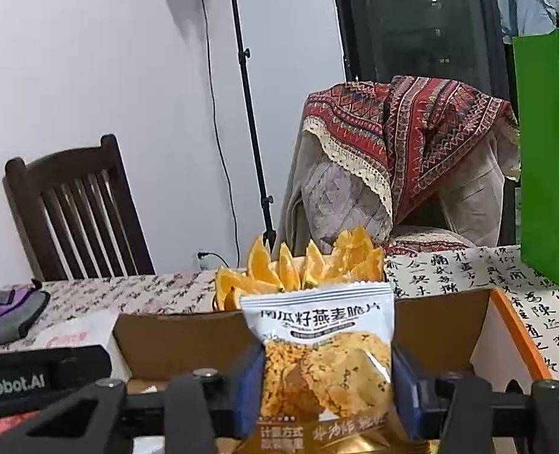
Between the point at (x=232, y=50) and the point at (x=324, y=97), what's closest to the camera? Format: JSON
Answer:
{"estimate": "point at (x=324, y=97)"}
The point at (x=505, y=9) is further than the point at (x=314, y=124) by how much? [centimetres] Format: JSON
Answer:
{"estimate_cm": 94.2}
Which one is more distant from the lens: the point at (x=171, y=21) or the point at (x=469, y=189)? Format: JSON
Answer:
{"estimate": "point at (x=171, y=21)"}
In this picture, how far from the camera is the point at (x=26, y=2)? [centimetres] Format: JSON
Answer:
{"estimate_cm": 84.2}
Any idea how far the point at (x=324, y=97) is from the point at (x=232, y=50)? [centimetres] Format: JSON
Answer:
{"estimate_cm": 67.8}
